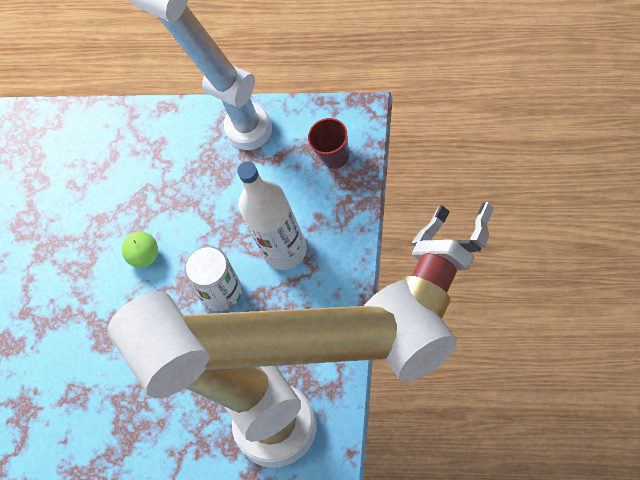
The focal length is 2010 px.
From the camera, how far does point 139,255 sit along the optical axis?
3358 millimetres

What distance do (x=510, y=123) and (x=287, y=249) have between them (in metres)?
1.082

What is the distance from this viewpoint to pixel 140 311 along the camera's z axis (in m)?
2.760

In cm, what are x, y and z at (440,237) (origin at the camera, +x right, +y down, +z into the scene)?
(24.9, -0.5, 415.8)

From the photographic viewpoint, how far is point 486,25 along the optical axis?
434.6 cm

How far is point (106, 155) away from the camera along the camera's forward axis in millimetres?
3506

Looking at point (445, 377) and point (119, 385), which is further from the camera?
point (445, 377)

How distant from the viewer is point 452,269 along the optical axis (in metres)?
2.949

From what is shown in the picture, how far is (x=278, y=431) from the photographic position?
310.9cm

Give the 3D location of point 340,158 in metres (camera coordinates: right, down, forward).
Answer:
(0.034, -0.137, 3.379)

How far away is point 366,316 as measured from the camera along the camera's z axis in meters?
2.877

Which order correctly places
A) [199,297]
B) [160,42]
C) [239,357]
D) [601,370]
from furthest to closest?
[160,42]
[601,370]
[199,297]
[239,357]

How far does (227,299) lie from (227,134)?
1.018ft

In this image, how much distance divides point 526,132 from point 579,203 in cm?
20.1

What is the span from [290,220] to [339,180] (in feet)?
0.643

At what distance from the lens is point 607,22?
429.6 centimetres

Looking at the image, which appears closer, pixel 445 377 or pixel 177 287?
pixel 177 287
